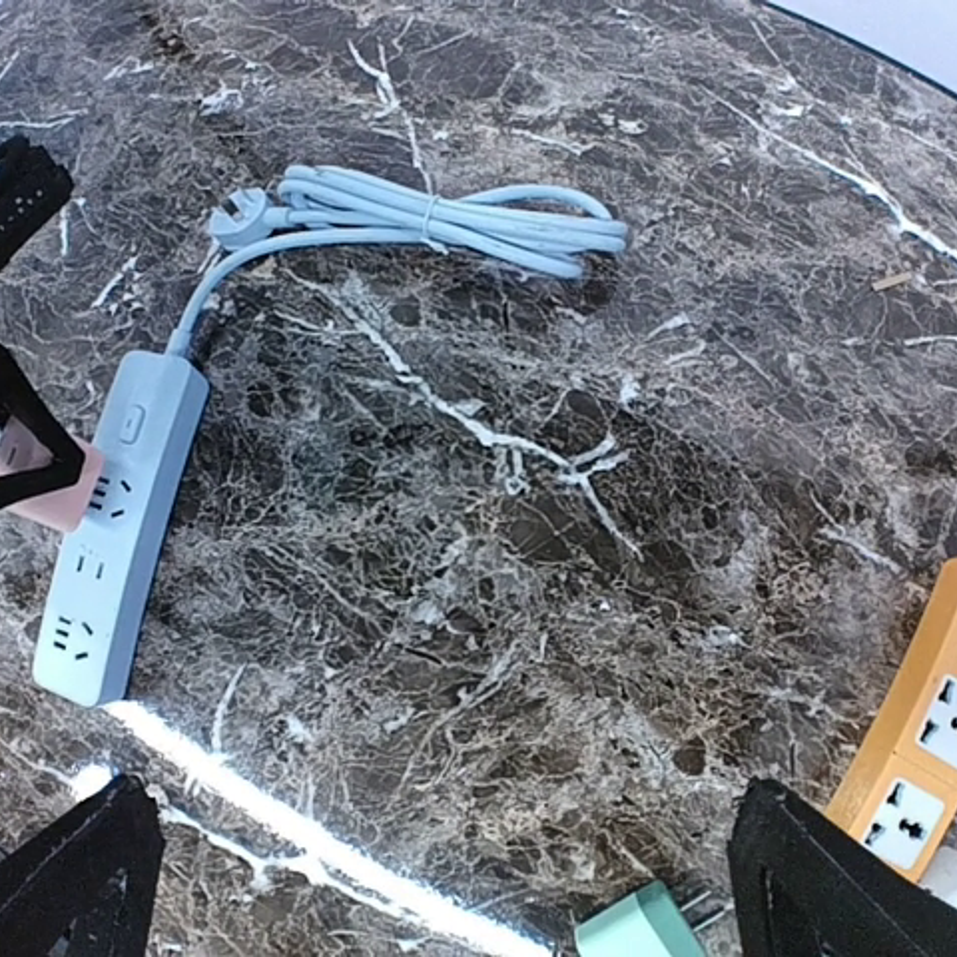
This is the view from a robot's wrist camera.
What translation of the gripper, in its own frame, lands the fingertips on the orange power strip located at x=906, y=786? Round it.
Right by 0.20 meters, down by 0.13 meters, forward by 0.09 meters

